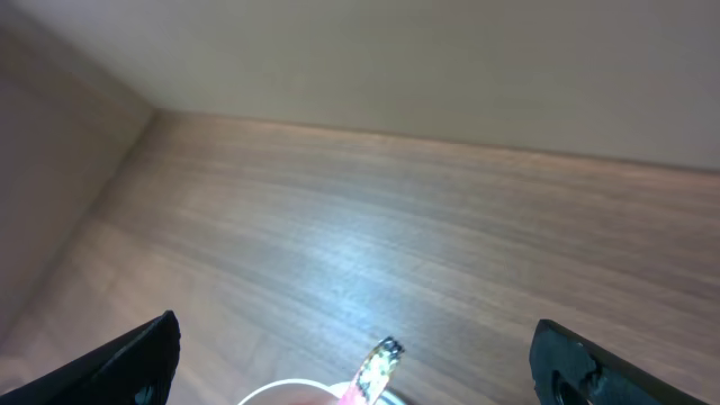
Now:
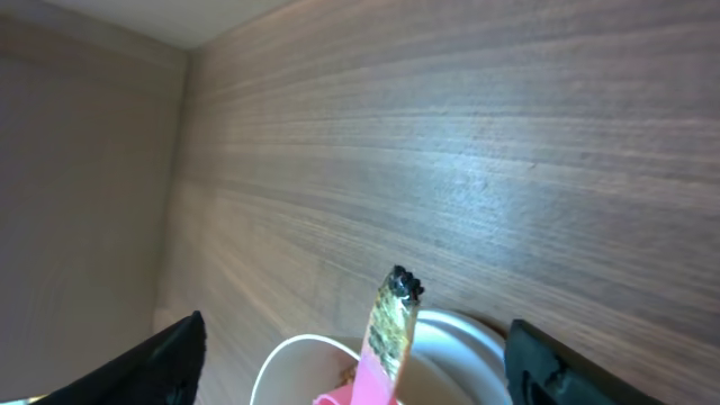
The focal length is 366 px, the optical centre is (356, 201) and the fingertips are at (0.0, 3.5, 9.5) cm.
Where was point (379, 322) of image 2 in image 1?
[370, 368]
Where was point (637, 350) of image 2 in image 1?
out of view
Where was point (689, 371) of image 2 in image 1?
out of view
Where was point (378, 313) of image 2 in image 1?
[369, 363]
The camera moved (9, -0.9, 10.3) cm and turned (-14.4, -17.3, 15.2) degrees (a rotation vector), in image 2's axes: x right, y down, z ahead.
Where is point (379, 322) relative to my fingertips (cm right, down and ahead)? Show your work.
Same point in image 1: (370, 368)
Lens distortion: small
Corrected for the turn = (370, 368) rotated by (14.4, 17.3, -15.2) degrees = (512, 251)
Parallax in x = 512 - 379 = 133 px
Pixels from centre = 512 - 356 = 156 px
Depth = (focal length * move right - pixels from centre * move ahead) / parallax = (366 * 9 - 156 * 10.3) / 133 = (3294 - 1606.8) / 133 = 1687.2 / 133 = 12.7 cm
Right of the camera = (x - centre x) * depth / focal length = (379 - 356) * 12.7 / 366 = 0.8 cm
Down from the camera = (y - centre y) * depth / focal length = (322 - 201) * 12.7 / 366 = 4.2 cm
Offset = (right, down, depth) - fingertips = (0.8, 4.2, 12.7) - (0.0, 3.5, 9.5) = (0.8, 0.7, 3.2) cm
Between the fingers? no
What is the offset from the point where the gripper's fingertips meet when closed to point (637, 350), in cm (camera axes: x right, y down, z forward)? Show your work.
Same point in image 1: out of view, so can't triangulate
Depth: about 16.7 cm
Right of the camera: about 13.0 cm
Down from the camera: about 6.9 cm
Offset = (right, down, depth) - fingertips = (13.0, 6.9, 16.7) - (0.0, 3.5, 9.5) = (13.0, 3.4, 7.2) cm
Between the fingers? no
